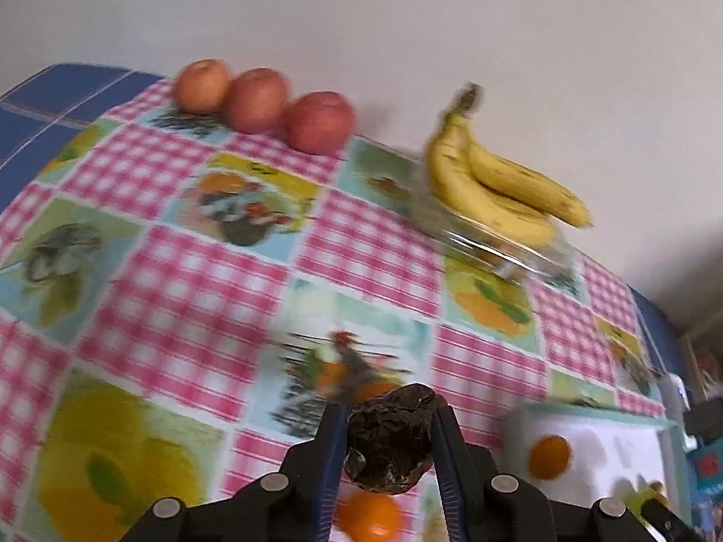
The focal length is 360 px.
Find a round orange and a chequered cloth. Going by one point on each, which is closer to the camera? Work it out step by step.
Round orange: at (370, 516), depth ~ 17.7 cm
Chequered cloth: at (363, 245), depth ~ 31.6 cm
Compare the depths: 17.7 < 31.6
Answer: round orange
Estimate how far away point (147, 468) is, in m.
0.163
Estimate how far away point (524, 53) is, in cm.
31.8
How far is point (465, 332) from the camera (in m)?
0.308
